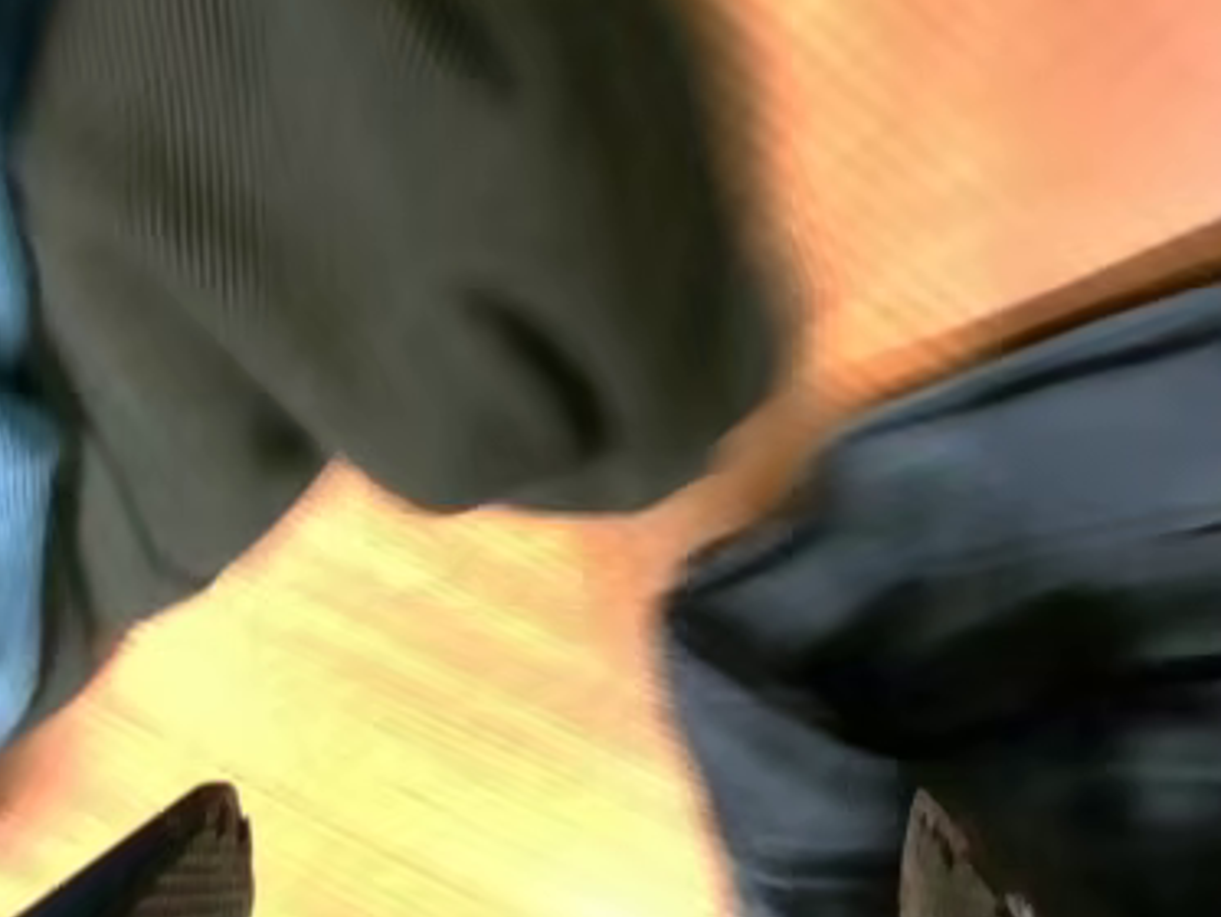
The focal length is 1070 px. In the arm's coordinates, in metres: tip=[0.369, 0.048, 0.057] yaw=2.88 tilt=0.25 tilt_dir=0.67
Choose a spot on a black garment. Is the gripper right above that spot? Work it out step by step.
Black garment: pixel (1183, 594)
Where the gripper would land: (629, 538)
Gap right in the image ≈ 0.077 m
Gap up in the image ≈ -0.021 m
Image right, in the arm's axes = (cos(yaw), sin(yaw)) = (cos(2.88), sin(2.88)) = (-0.966, 0.259)
Image up, in the arm's axes = (-sin(yaw), cos(yaw)) = (-0.259, -0.966)
Move = gap right × image right + gap up × image up = 0.077 × (-0.966, 0.259) + (-0.021) × (-0.259, -0.966) = (-0.069, 0.040) m
New position = tip + move = (0.369, 0.048) + (-0.069, 0.040) = (0.300, 0.088) m
Length of the move = √((-0.069)² + 0.040²) = 0.080 m
Lined up (within 0.02 m)? 0.080 ≥ 0.02, so no
